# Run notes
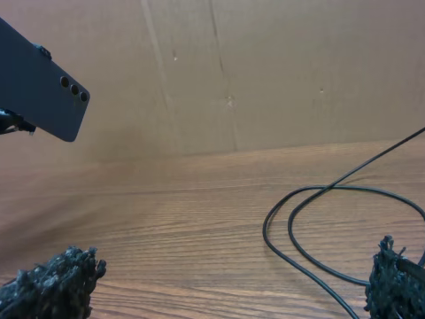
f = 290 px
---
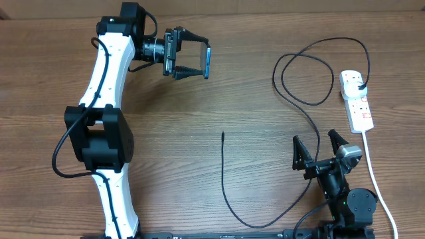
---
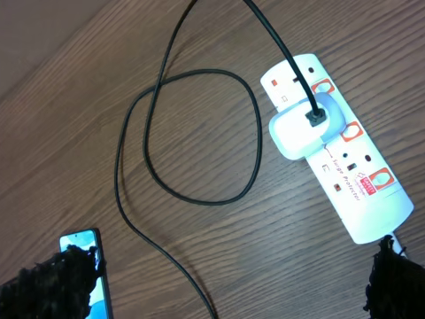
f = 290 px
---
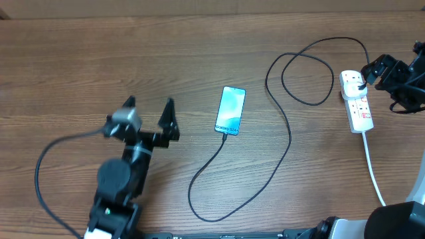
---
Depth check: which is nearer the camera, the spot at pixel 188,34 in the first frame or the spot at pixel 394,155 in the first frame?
spot at pixel 394,155 in the first frame
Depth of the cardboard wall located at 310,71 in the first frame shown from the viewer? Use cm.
54.5
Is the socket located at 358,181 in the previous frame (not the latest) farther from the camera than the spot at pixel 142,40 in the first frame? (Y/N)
N
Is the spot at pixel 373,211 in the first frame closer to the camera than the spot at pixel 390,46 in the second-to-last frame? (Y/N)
N
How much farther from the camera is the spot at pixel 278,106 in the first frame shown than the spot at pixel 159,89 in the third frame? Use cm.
18.4
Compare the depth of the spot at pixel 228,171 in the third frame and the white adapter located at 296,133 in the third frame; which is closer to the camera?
white adapter located at 296,133 in the third frame
